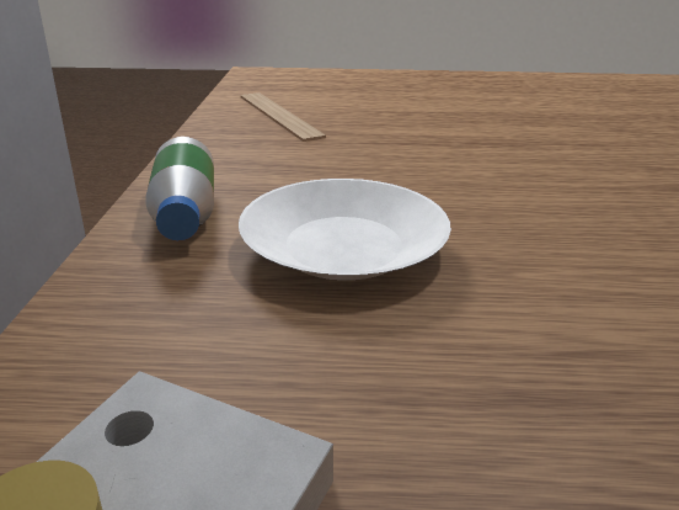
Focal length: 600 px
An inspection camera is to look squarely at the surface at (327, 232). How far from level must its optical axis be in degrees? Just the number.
90
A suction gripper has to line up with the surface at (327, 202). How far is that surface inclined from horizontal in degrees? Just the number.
33
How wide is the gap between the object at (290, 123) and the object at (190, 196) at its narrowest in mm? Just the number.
151
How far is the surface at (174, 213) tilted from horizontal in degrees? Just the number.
90
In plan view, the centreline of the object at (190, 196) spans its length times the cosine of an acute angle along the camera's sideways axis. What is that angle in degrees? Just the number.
79
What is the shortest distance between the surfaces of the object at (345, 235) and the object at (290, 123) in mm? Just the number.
164
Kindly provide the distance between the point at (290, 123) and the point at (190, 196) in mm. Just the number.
289
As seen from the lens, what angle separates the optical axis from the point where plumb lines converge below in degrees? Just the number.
60
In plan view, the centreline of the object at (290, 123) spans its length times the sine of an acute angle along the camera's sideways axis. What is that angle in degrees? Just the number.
28
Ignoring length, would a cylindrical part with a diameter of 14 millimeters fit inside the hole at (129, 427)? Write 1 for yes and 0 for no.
1
